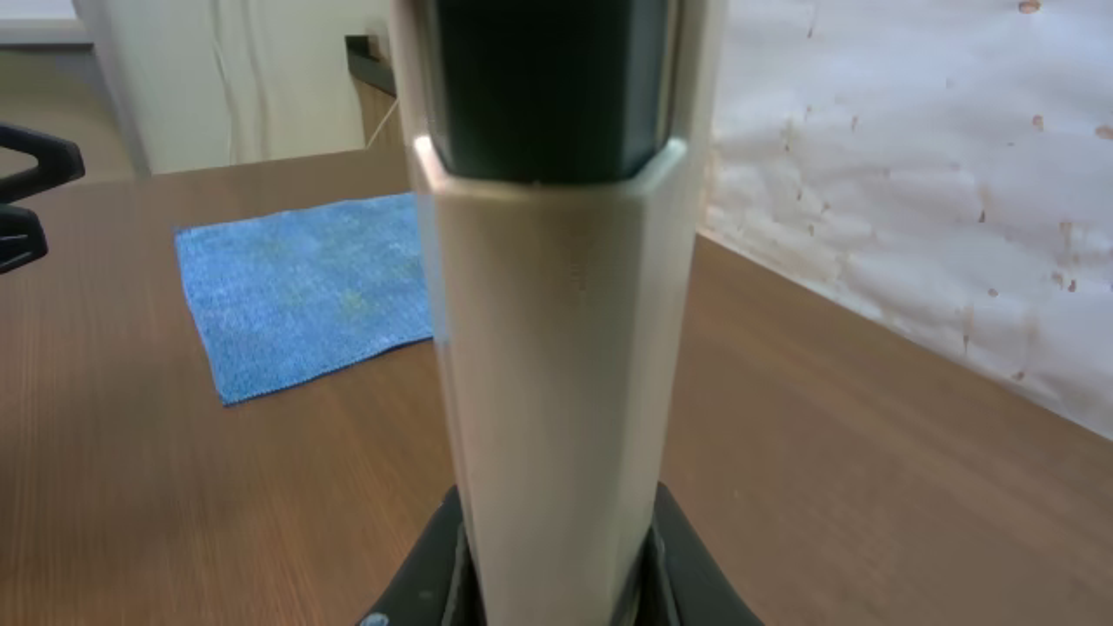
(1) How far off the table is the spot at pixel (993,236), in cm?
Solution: 10.0 cm
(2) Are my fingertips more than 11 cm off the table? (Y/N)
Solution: Y
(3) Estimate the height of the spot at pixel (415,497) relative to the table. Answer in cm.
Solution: 0.0 cm
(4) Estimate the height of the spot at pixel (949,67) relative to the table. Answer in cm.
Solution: 20.2 cm
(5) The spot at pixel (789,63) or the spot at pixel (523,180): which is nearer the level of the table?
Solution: The spot at pixel (789,63)
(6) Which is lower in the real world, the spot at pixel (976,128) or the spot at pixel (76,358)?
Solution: The spot at pixel (76,358)
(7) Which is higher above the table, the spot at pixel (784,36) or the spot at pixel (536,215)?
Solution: The spot at pixel (536,215)
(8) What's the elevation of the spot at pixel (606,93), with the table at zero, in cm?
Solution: 25.0 cm
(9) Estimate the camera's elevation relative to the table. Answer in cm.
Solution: 25.9 cm
